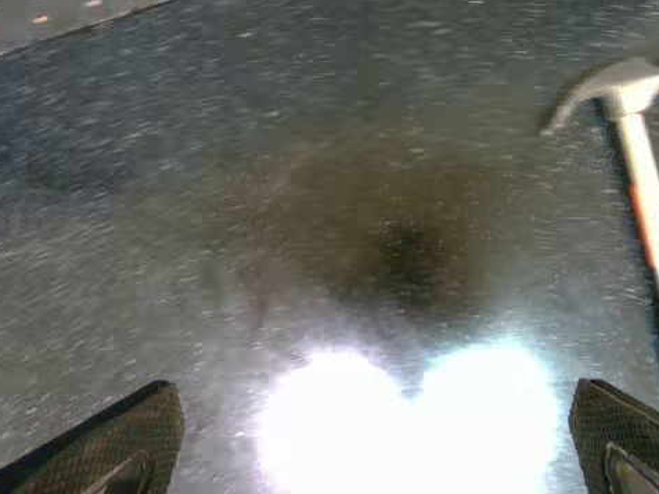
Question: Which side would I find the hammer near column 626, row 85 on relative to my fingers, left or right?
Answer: Right, as far as I can tell.

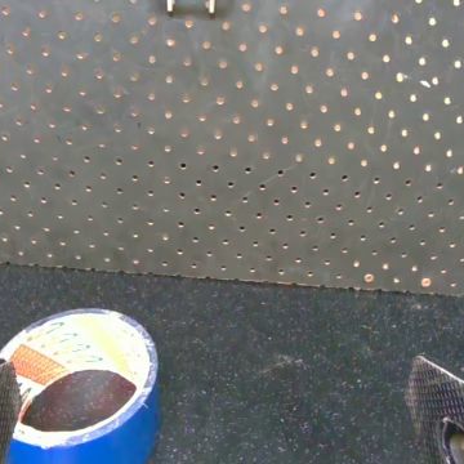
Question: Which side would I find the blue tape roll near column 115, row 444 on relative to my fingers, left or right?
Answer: Left, as far as I can tell.

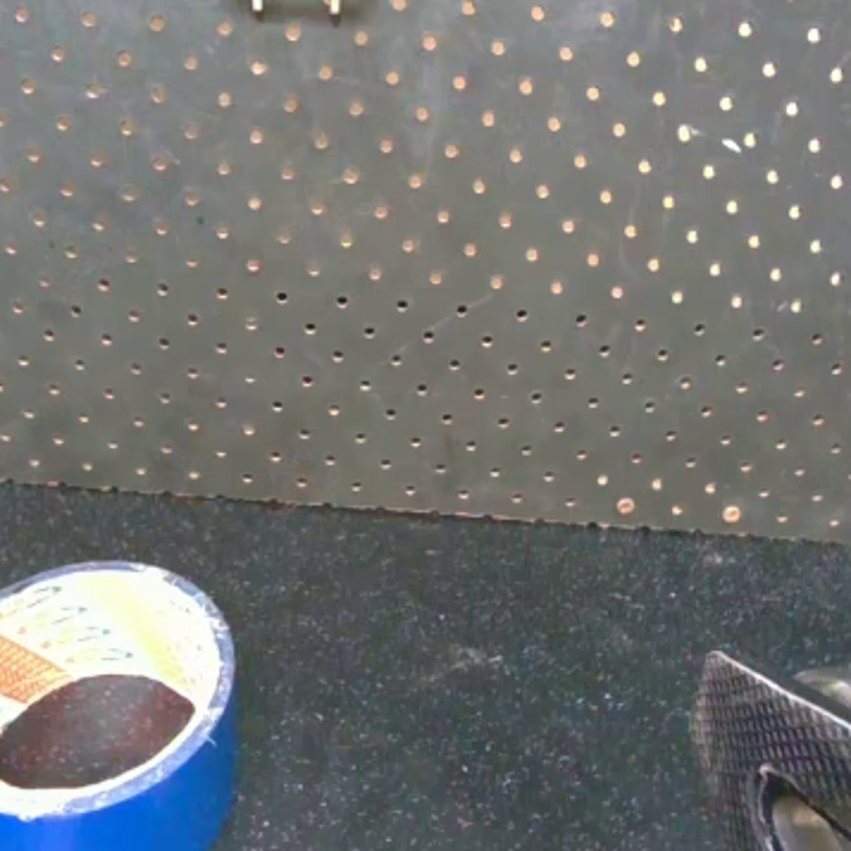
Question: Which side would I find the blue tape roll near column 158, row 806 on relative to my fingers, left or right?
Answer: Left, as far as I can tell.

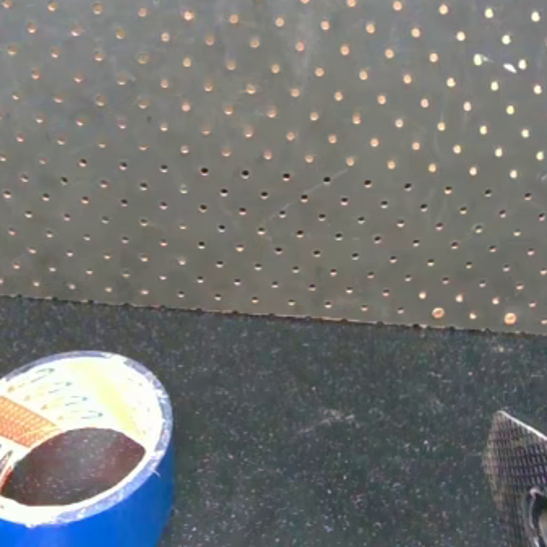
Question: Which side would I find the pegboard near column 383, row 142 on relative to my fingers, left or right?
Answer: Right, as far as I can tell.

